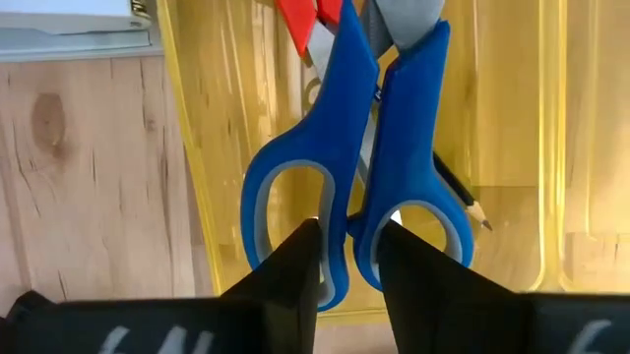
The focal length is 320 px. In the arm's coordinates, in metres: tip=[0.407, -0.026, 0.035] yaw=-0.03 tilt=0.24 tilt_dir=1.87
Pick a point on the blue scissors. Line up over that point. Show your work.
Blue scissors: pixel (320, 144)
Spot straight below the gripper: (352, 230)
Error right in the picture ≈ -0.010 m
Error up in the picture ≈ 0.031 m
Picture right, in the arm's axes = (cos(yaw), sin(yaw)) = (cos(-0.03), sin(-0.03)) = (1.000, -0.030)
Picture up, in the arm's axes = (-sin(yaw), cos(yaw)) = (0.030, 1.000)
Move = error right × picture right + error up × picture up = -0.010 × (1.000, -0.030) + 0.031 × (0.030, 1.000) = (-0.009, 0.031) m
New position = tip + move = (0.407, -0.026) + (-0.009, 0.031) = (0.398, 0.005) m
Distance to move = √((-0.009)² + 0.031²) = 0.032 m
Already lined up (within 0.02 m)? 0.032 ≥ 0.02, so no
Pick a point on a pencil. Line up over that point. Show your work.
Pencil: pixel (473, 206)
Spot straight below the gripper: (352, 230)
Error right in the picture ≈ 0.055 m
Error up in the picture ≈ 0.002 m
Picture right, in the arm's axes = (cos(yaw), sin(yaw)) = (cos(-0.03), sin(-0.03)) = (1.000, -0.030)
Picture up, in the arm's axes = (-sin(yaw), cos(yaw)) = (0.030, 1.000)
Move = error right × picture right + error up × picture up = 0.055 × (1.000, -0.030) + 0.002 × (0.030, 1.000) = (0.055, 0.000) m
New position = tip + move = (0.407, -0.026) + (0.055, 0.000) = (0.462, -0.026) m
Distance to move = √(0.055² + 0.000²) = 0.055 m
Already lined up (within 0.02 m)? 0.055 ≥ 0.02, so no
